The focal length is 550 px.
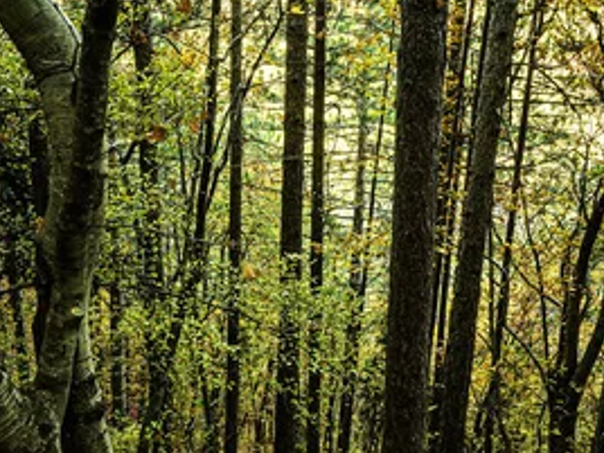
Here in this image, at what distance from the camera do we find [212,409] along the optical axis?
26.2 feet

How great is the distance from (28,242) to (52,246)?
8.66 feet

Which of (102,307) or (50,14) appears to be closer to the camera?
(50,14)

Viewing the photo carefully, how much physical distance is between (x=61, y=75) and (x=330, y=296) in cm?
672

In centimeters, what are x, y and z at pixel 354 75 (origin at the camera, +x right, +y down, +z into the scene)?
(138, -379, 1426)

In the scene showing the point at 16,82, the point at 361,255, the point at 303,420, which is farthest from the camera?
the point at 361,255

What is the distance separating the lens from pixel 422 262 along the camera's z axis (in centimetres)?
357

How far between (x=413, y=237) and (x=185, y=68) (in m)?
3.85

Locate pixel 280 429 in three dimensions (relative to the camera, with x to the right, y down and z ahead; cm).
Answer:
(-31, 307, 814)

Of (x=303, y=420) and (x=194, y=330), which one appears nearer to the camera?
(x=194, y=330)

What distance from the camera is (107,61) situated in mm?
2295

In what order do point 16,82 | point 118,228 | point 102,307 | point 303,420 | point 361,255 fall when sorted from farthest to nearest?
point 361,255, point 303,420, point 102,307, point 118,228, point 16,82

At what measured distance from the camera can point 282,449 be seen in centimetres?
806

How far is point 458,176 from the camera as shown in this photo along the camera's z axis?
962 centimetres

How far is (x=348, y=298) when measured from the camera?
985 centimetres

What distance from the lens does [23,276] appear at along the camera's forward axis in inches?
200

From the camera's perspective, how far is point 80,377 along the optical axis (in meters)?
2.80

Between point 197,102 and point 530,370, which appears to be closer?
point 197,102

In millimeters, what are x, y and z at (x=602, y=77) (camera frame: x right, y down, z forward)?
(4376, -2131, 7967)

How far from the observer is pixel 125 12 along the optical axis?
539cm

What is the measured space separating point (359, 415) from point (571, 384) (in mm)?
13797

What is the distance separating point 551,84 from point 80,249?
8684mm

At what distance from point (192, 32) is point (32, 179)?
6.57m
